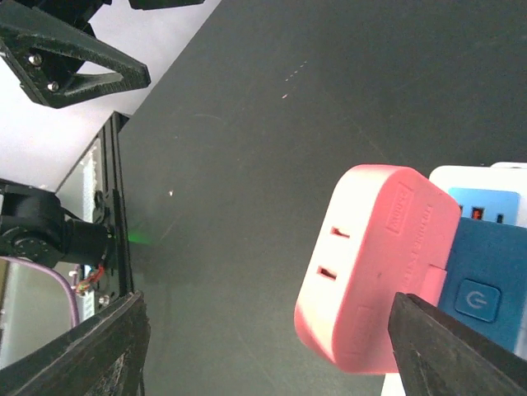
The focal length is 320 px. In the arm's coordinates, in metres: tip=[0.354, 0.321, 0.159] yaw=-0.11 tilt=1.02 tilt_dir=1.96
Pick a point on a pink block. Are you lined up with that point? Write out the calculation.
Pink block: pixel (383, 245)
Going straight down, the gripper lands at: (296, 313)
Gap right in the picture ≈ 0.030 m
Gap up in the picture ≈ 0.019 m
Picture right, in the arm's axes = (cos(yaw), sin(yaw)) = (cos(-0.11), sin(-0.11)) = (0.994, -0.110)
Picture up, in the arm's axes = (-sin(yaw), cos(yaw)) = (0.110, 0.994)
Move = gap right × picture right + gap up × picture up = 0.030 × (0.994, -0.110) + 0.019 × (0.110, 0.994) = (0.032, 0.016) m
New position = tip + move = (0.354, 0.321) + (0.032, 0.016) = (0.386, 0.337) m
Length of the move = √(0.032² + 0.016²) = 0.036 m
Lined up (within 0.02 m)? 0.036 ≥ 0.02, so no
